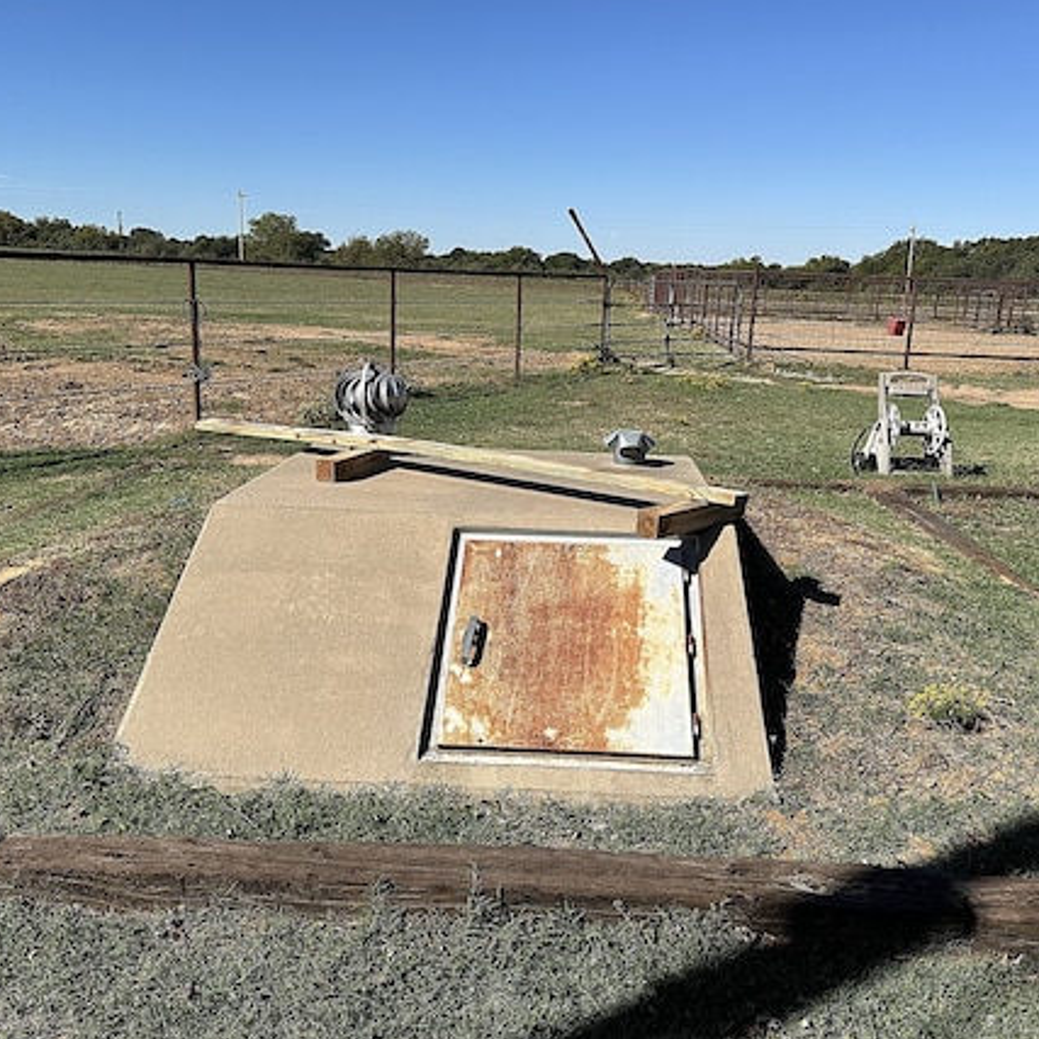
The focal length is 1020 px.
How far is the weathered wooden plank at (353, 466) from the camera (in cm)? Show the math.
Opposite edges: (315, 471), (391, 462)
Physical span ≈ 34.5 cm
Span in the image = √((391 - 315)² + (471 - 462)²) = 77 px
Depth = focal length · physical span / span in the image = 1020 · 34.5 / 77 = 457.0 cm
